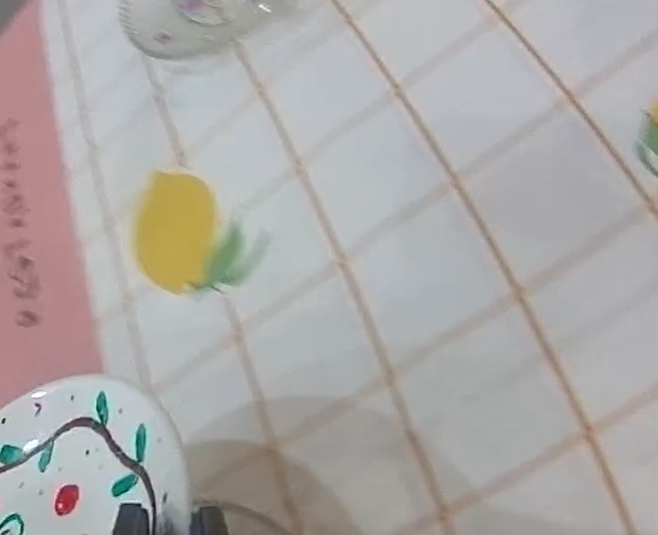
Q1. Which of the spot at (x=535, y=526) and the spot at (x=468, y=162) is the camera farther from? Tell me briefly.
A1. It's the spot at (x=468, y=162).

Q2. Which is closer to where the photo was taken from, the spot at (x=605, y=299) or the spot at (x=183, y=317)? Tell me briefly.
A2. The spot at (x=605, y=299) is closer.

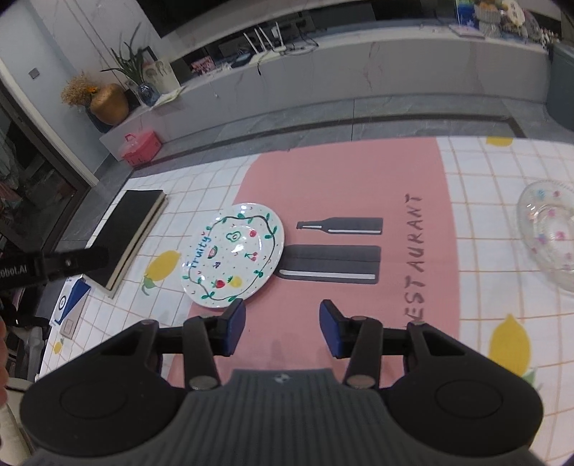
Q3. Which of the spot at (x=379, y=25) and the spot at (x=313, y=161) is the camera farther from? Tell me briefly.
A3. It's the spot at (x=379, y=25).

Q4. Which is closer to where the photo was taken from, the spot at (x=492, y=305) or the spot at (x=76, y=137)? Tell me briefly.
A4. The spot at (x=492, y=305) is closer.

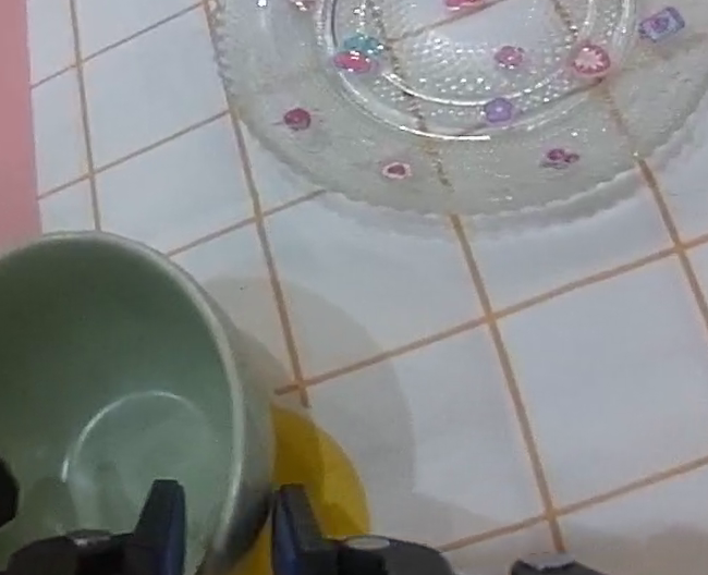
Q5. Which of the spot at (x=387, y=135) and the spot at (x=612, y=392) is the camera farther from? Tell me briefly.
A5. It's the spot at (x=387, y=135).

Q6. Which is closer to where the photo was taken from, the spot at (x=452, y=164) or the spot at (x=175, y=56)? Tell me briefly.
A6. The spot at (x=452, y=164) is closer.

